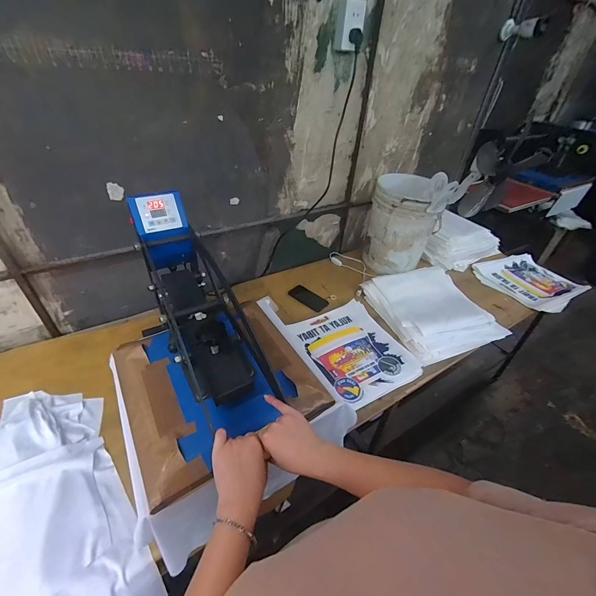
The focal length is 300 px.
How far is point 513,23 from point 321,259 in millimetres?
1182

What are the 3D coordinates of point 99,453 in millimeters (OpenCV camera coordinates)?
(-478, 374, 713)

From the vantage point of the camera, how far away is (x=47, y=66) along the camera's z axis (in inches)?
26.22

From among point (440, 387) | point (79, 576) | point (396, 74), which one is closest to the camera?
point (79, 576)

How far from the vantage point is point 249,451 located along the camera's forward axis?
0.441 metres

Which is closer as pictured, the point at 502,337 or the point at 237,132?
the point at 237,132

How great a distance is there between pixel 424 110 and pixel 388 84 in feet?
0.875

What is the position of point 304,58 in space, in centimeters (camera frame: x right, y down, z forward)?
(2.0, -74.6, 92.4)

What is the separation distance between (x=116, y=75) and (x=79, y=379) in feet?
2.924

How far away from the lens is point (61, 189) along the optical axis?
81.5 cm

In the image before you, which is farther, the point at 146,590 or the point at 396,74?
the point at 396,74

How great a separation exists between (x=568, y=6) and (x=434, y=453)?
108.08 inches

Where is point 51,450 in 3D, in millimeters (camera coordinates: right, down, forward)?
(-556, 344, 669)

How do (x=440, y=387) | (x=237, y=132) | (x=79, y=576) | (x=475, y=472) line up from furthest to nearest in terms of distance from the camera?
(x=440, y=387) → (x=475, y=472) → (x=237, y=132) → (x=79, y=576)

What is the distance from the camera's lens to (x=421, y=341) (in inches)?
40.62

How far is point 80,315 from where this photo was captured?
1.048 m

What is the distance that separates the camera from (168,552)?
1.826 feet

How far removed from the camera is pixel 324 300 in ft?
4.005

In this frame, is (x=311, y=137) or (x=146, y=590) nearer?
(x=146, y=590)

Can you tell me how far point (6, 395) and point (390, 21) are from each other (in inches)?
65.25

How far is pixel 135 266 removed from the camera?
105.7 cm

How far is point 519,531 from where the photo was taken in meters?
0.236

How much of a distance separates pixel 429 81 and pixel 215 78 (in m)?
0.874
